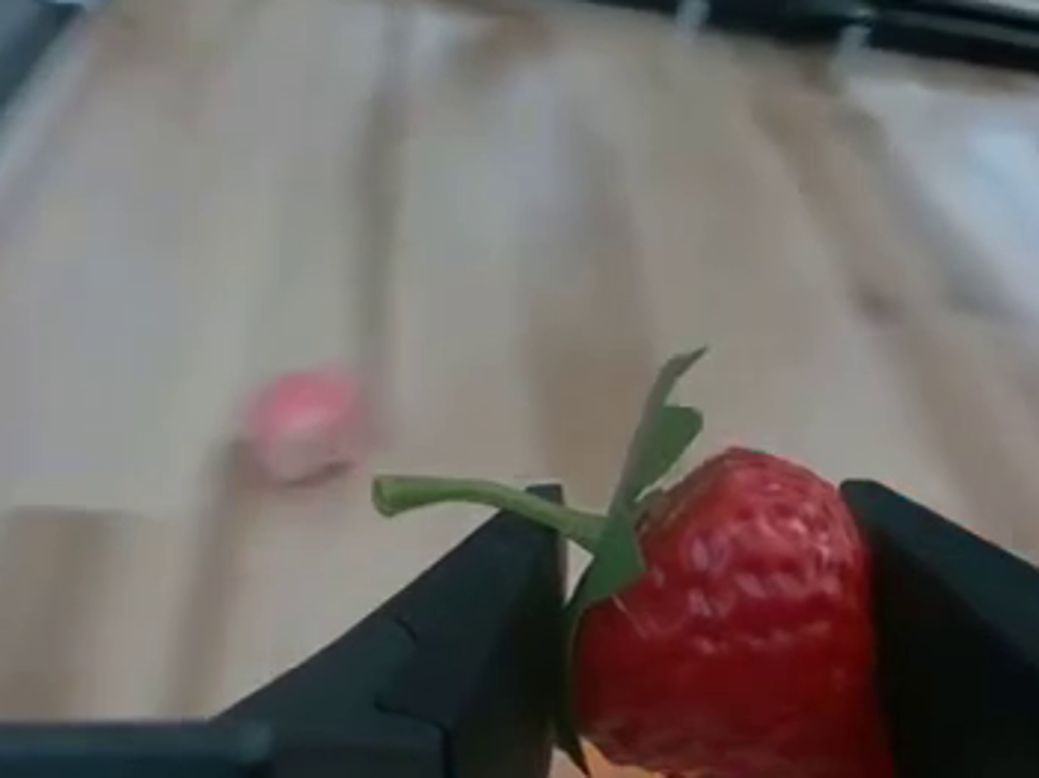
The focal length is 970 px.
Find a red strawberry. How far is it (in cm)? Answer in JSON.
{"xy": [731, 631], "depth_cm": 8.5}
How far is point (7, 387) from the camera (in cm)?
25.2
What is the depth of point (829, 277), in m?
0.385
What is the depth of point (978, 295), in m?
0.401
